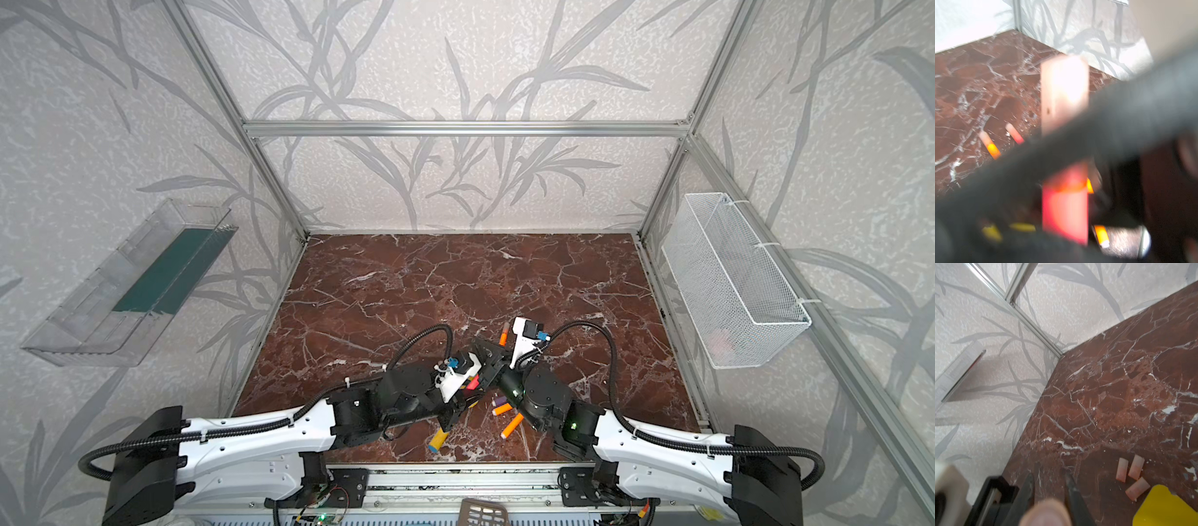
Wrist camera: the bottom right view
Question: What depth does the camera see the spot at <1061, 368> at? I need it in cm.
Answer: 75.6 centimetres

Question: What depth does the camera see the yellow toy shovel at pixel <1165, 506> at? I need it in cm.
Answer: 21.1 centimetres

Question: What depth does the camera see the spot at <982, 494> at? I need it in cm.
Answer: 11.1 centimetres

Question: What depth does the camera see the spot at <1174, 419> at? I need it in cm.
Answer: 28.3 centimetres

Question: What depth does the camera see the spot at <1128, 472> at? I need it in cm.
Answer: 28.2 centimetres

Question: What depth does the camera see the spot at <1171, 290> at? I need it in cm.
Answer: 50.3 centimetres

